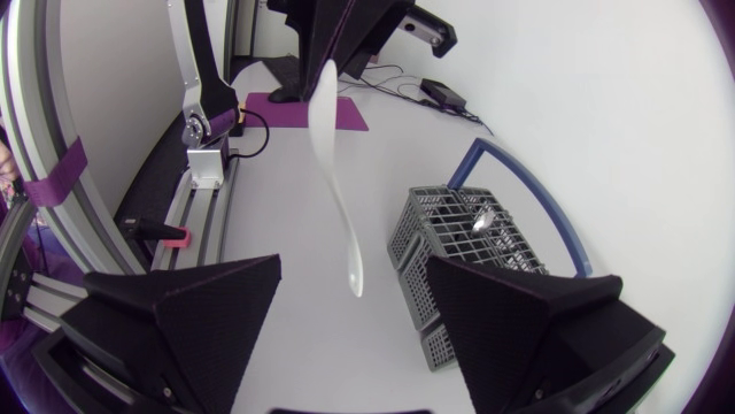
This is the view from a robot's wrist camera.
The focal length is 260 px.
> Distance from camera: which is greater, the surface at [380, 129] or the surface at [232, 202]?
the surface at [380, 129]
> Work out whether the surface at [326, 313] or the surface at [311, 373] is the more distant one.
the surface at [326, 313]
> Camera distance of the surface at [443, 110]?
984 millimetres
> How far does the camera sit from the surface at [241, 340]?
67 millimetres
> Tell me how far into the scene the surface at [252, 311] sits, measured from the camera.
76 millimetres
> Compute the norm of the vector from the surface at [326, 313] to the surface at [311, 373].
82 millimetres
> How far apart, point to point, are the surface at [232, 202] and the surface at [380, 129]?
467 millimetres
